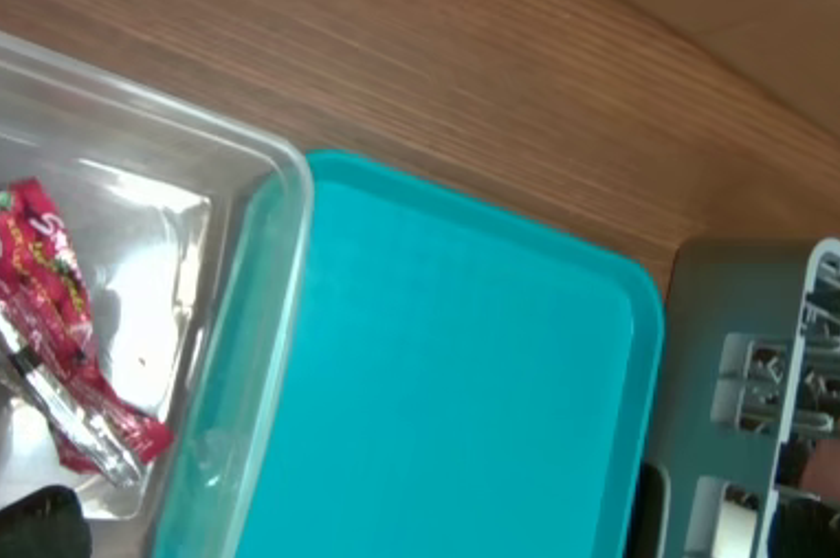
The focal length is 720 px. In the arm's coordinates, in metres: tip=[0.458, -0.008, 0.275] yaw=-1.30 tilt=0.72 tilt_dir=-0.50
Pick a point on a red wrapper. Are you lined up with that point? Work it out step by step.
Red wrapper: at (1, 229)
Spot straight below the gripper: (116, 360)
Gap right in the picture ~ -0.048 m
Gap up in the picture ~ 0.056 m
Picture right, in the arm's axes = (cos(yaw), sin(yaw)) = (cos(-1.30), sin(-1.30)) = (0.267, -0.964)
Picture up, in the arm's axes = (-sin(yaw), cos(yaw)) = (0.964, 0.267)
Move = gap right * picture right + gap up * picture up = -0.048 * (0.267, -0.964) + 0.056 * (0.964, 0.267) = (0.041, 0.061) m
New position = tip + move = (0.458, -0.008) + (0.041, 0.061) = (0.499, 0.053) m
Distance to move = sqrt(0.041**2 + 0.061**2) = 0.073 m
Lined up (within 0.02 m)? 0.073 >= 0.02, so no
